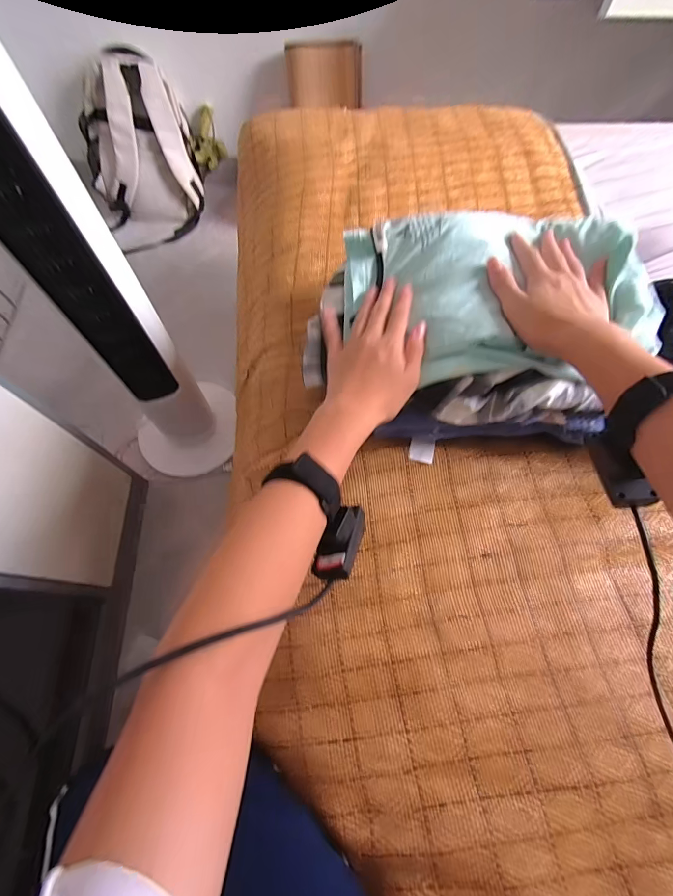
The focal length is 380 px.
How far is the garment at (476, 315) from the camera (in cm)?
41.3
